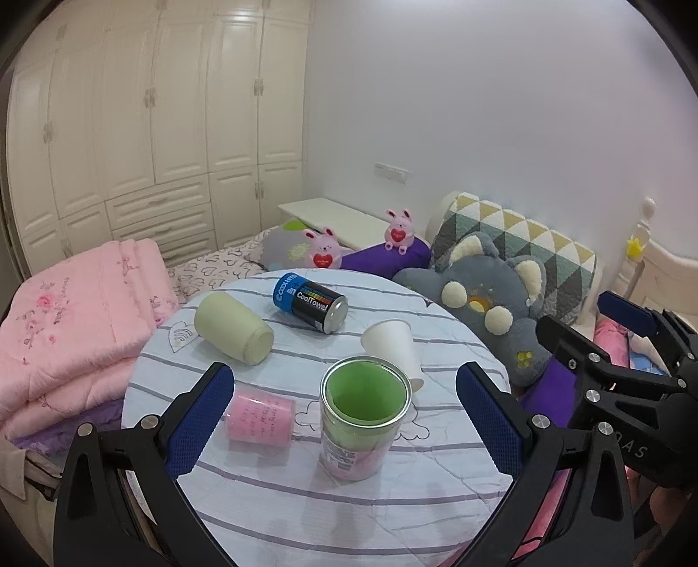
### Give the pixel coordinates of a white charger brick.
not in the image

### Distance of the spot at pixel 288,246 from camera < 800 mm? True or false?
false

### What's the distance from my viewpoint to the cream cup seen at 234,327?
328 mm

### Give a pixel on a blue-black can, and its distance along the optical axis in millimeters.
310,301, 396 mm

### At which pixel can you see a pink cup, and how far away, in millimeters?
262,419, 233 mm

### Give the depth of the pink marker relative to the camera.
no pink marker in view

